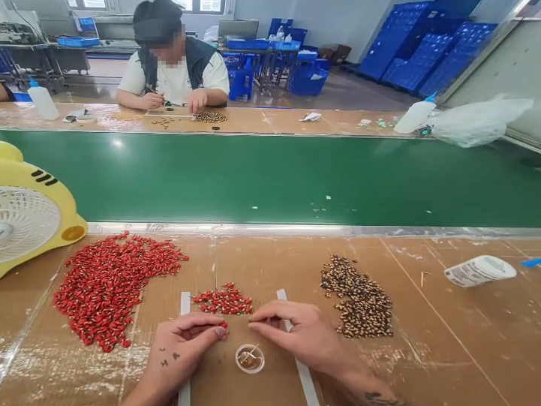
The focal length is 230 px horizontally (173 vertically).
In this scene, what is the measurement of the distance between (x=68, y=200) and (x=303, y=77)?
4.370 meters

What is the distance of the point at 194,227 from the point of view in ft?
1.669

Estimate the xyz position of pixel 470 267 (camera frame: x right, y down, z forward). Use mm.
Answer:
(343, 157, 553)

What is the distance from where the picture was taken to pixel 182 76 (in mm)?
1087

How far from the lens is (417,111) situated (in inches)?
47.54

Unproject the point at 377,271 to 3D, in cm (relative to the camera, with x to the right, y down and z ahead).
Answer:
(19.6, 17.9, 54.5)

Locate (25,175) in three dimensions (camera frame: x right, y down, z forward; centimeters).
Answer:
(-34.8, -5.2, 25.3)

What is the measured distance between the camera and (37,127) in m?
0.759

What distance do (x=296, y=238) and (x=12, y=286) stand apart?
0.563m

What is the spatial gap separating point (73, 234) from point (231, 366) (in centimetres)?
40.0

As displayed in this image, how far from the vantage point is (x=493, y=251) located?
691mm

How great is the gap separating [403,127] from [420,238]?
0.843 meters

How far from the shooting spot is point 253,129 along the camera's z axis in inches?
40.59

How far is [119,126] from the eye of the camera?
2.815 ft

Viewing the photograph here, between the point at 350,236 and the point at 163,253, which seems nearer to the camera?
the point at 163,253

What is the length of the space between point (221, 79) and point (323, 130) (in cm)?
61.2

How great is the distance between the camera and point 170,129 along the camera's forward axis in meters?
0.917

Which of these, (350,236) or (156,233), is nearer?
(156,233)

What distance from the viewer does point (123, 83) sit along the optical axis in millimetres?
1042

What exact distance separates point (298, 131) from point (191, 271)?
0.917 meters
